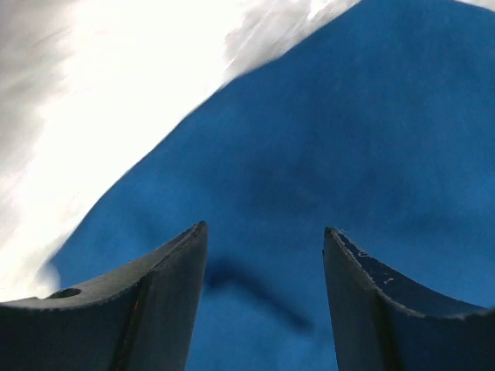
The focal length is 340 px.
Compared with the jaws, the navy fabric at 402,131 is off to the right.
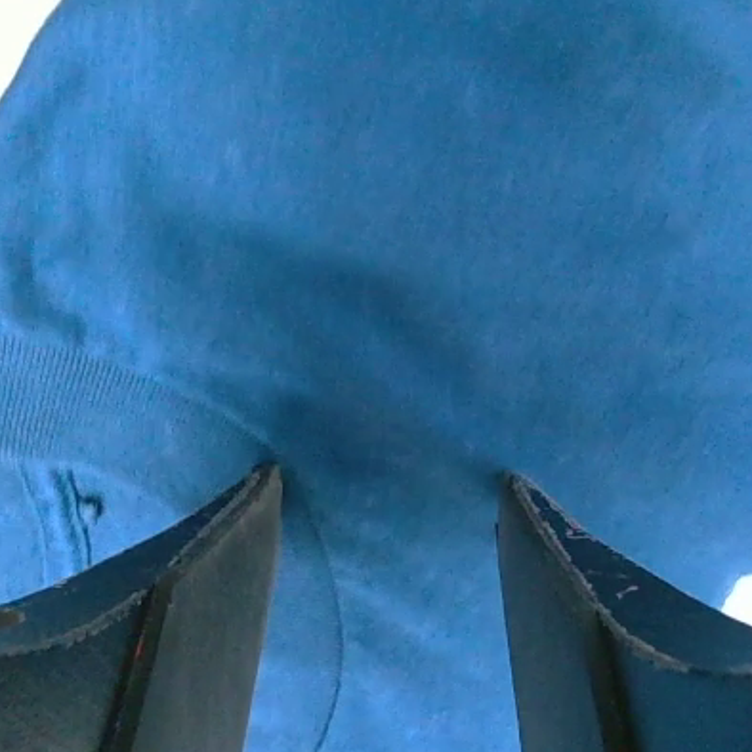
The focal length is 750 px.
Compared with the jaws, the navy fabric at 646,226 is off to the right.
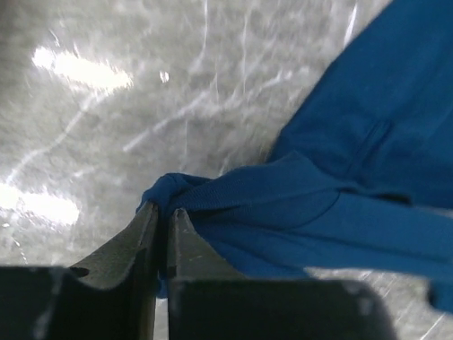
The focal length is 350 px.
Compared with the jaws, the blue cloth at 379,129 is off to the right.
